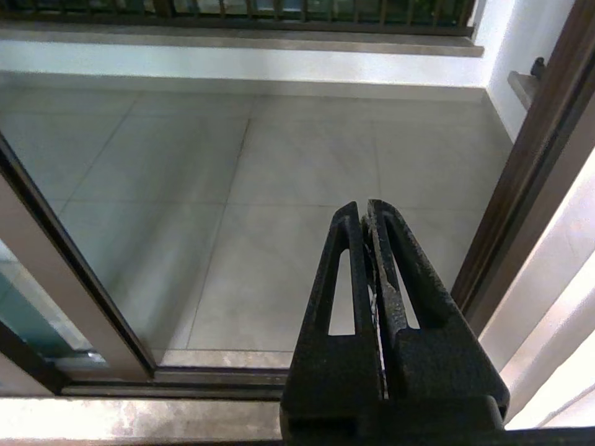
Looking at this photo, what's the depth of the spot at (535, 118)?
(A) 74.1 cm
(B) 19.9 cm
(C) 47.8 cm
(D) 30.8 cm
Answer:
C
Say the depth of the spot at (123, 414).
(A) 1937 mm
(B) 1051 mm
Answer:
B
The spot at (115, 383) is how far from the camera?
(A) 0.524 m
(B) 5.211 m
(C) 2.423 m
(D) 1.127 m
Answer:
D
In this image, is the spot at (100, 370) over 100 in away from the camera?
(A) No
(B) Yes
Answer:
A
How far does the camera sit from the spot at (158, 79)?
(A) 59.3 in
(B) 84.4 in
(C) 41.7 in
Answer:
B
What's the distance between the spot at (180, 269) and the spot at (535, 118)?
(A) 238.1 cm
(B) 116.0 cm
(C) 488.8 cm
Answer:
B
